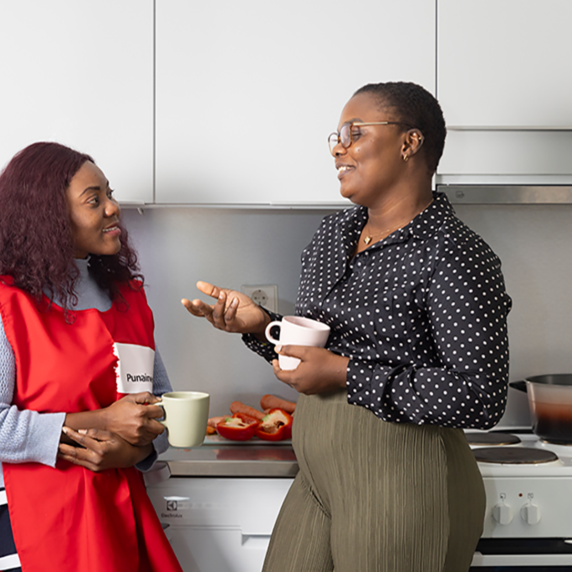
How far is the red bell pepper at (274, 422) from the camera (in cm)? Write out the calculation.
Opposite edges: (257, 425), (292, 425)
Actual span ≈ 8.5 cm
Apparent span = 292 − 257 = 35 px
Focal length ≈ 770 px
Distance = focal length × actual span / apparent span = 770 × 8.5 / 35 = 187.0 cm
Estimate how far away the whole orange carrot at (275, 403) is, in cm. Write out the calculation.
Opposite edges: (259, 402), (296, 405)
Actual span ≈ 9.6 cm
Apparent span = √((296 − 259)² + (405 − 402)²) = 37 px
Distance = focal length × actual span / apparent span = 770 × 9.6 / 37 = 199.8 cm
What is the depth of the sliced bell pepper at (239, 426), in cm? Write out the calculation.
Opposite edges: (216, 425), (255, 433)
Actual span ≈ 9.7 cm
Apparent span = √((255 − 216)² + (433 − 425)²) = 40 px
Distance = focal length × actual span / apparent span = 770 × 9.7 / 40 = 186.7 cm
